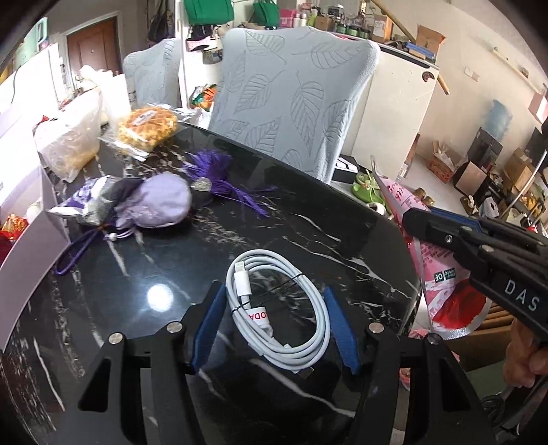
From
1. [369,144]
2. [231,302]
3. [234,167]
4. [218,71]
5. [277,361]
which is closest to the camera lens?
[277,361]

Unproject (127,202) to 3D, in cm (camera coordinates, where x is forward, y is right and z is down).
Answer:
(16.0, -13.5, -2.7)

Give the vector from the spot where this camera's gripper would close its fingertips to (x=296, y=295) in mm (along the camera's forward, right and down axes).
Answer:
(19, 17, 13)

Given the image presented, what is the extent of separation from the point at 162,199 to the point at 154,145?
0.435 ft

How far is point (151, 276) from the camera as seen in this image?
150 millimetres

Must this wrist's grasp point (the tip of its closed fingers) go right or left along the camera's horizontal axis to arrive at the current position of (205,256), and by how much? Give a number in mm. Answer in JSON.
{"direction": "left", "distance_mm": 55}

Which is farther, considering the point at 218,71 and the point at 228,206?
the point at 218,71

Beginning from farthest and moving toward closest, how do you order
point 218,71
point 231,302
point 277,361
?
point 218,71, point 231,302, point 277,361

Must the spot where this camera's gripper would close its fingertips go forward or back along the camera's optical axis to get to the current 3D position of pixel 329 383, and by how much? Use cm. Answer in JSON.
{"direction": "back", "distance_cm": 2.1}

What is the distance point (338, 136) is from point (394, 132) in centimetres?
110.0

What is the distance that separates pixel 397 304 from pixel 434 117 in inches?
98.26

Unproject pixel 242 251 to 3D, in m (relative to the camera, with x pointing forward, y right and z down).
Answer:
(0.171, -0.025, 0.016)

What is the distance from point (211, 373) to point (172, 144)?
307 millimetres

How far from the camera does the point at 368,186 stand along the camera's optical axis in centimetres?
131.5

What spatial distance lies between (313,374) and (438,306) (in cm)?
9.2

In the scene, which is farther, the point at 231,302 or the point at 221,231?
the point at 221,231

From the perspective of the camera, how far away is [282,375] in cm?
11.3

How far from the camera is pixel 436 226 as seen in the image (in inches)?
3.89

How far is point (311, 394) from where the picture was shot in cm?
10.5

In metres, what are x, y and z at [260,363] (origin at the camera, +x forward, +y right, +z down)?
(0.118, -0.008, 0.086)

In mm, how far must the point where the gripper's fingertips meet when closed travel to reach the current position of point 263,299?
23

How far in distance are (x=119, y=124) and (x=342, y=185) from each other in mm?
1387

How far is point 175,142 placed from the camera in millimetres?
282

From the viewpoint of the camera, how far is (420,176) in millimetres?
1624

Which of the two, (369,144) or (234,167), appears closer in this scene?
(234,167)

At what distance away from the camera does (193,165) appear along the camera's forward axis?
24.0 cm

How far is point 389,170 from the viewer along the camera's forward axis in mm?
1350
